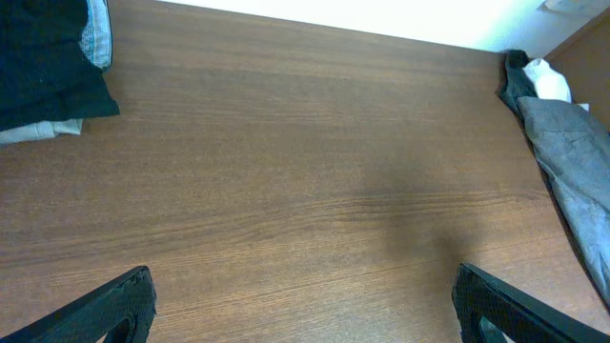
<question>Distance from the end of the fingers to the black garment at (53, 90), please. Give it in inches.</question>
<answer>approx. 14.3 in</answer>
